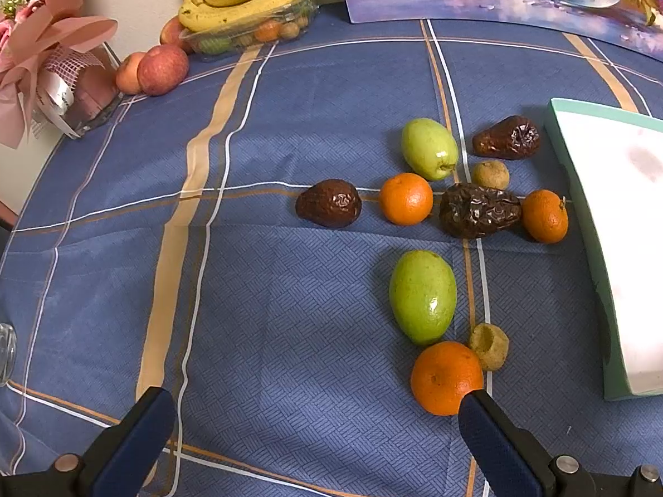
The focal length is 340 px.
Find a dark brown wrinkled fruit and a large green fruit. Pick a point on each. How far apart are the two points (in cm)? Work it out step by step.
Dark brown wrinkled fruit: at (331, 202), depth ≈ 21.0 cm
Large green fruit: at (420, 285), depth ≈ 17.2 cm
Gap in the image plane ≈ 6.9 cm
Depth gap = 21.0 - 17.2 = 3.8 cm
Straight-line distance = sqrt(gap in the image plane^2 + depth gap^2) = sqrt(6.9^2 + 3.8^2) = 7.9 cm
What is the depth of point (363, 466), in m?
0.17
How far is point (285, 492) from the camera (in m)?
0.17
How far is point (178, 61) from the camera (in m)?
0.36
